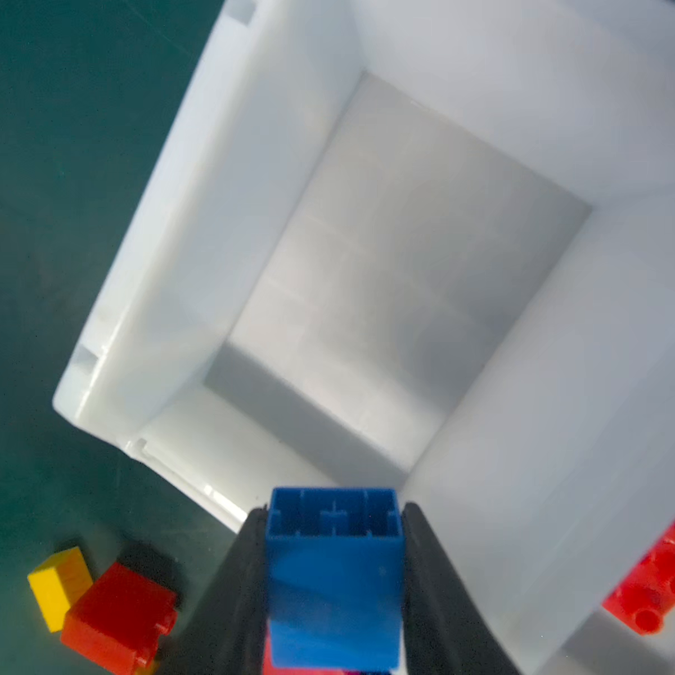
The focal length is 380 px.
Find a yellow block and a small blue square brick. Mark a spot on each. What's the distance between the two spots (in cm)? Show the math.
Yellow block: pixel (62, 580), depth ≈ 19.4 cm
Small blue square brick: pixel (336, 540), depth ≈ 7.7 cm
Gap across the image ≈ 16.2 cm
Depth gap = 19.4 − 7.7 = 11.7 cm
Total distance = √(gap across the image² + depth gap²) = √(16.2² + 11.7²) = 20.0 cm
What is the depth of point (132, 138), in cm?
17.4
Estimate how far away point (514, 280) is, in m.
0.15
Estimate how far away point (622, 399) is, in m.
0.08
